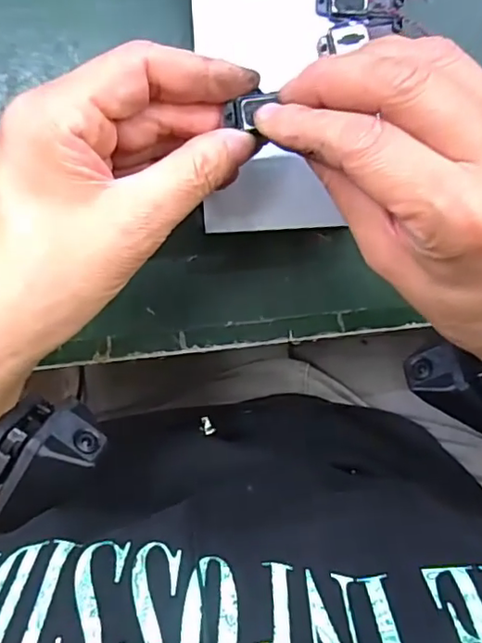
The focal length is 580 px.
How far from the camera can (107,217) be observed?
193 mm

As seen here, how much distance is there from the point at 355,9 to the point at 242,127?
9.5cm

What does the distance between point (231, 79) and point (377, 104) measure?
0.055 meters

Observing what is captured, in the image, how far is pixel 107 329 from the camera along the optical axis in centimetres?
30.2

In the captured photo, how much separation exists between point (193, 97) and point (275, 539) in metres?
0.179

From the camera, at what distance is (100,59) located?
191 millimetres

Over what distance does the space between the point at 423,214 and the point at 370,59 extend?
2.08 inches

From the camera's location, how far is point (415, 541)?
0.834 feet

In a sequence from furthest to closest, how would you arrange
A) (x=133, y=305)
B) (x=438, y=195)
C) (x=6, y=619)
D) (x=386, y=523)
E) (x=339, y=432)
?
(x=339, y=432) > (x=133, y=305) > (x=386, y=523) > (x=6, y=619) > (x=438, y=195)

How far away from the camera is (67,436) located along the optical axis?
242 mm

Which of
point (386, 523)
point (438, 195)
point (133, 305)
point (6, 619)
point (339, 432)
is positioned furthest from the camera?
point (339, 432)

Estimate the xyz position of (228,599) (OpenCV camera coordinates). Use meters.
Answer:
(-0.005, 0.100, 0.217)

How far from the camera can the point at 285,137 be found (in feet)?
0.657

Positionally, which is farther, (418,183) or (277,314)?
(277,314)

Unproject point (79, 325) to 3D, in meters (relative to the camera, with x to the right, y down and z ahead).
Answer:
(-0.058, 0.001, 0.206)

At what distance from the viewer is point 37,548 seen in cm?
23.2

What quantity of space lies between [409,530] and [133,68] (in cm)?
21.9

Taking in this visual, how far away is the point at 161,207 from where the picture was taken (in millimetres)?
201

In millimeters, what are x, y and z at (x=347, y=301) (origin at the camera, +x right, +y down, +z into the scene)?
(57, -11, 317)

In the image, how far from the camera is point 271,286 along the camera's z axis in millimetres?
312

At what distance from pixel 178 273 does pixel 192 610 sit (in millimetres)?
159

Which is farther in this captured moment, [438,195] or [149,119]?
[149,119]

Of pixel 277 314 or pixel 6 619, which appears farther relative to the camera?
pixel 277 314
